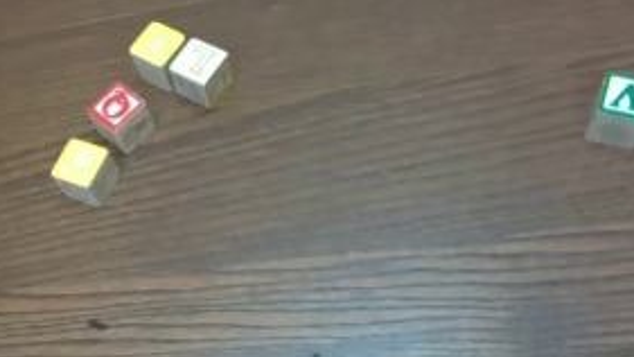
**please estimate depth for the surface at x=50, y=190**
about 48.4 cm

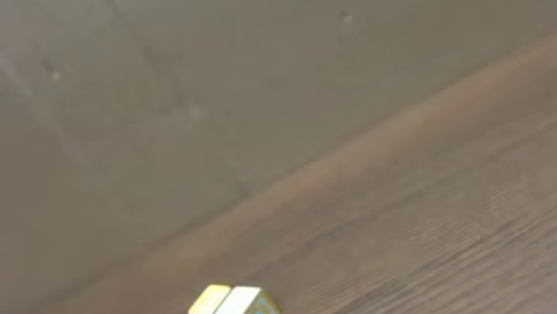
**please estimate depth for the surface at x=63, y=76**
about 62.1 cm

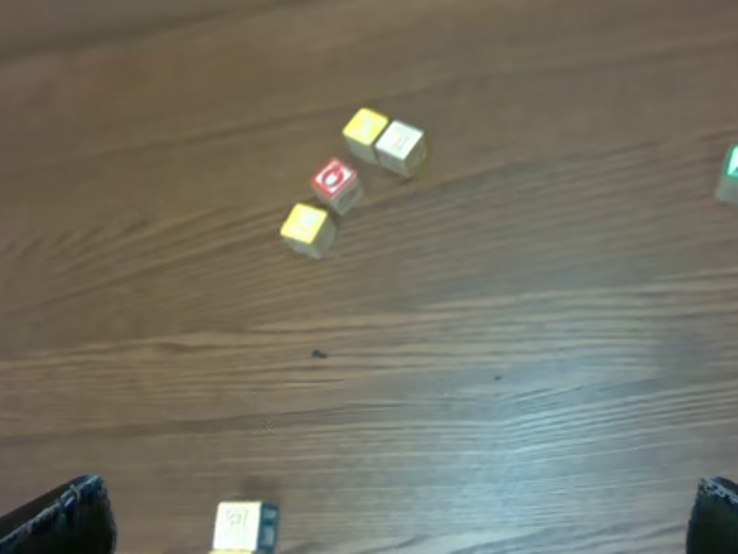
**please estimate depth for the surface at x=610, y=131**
about 47.7 cm

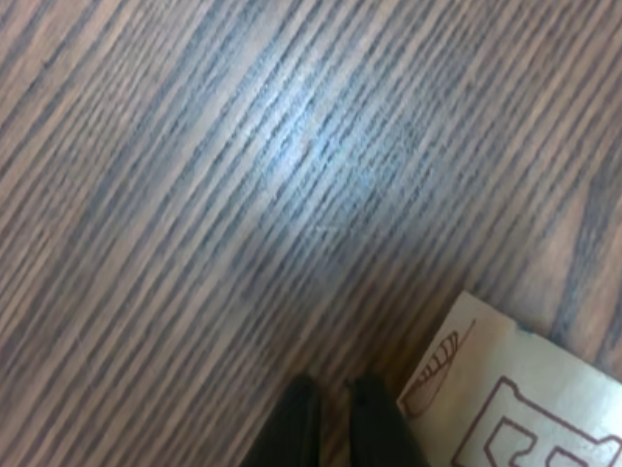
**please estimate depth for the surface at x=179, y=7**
about 11.2 cm

